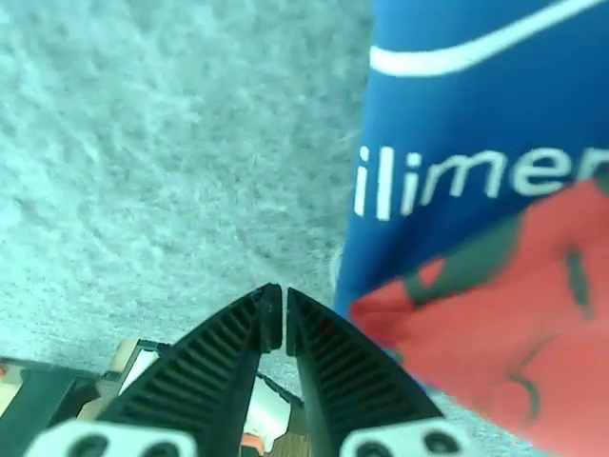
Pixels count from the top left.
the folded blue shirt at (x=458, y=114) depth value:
0.09 metres
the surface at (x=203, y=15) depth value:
0.12 metres
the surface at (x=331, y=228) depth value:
0.16 metres
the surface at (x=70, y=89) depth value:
0.14 metres
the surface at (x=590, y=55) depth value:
0.08 metres
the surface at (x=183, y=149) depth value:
0.15 metres
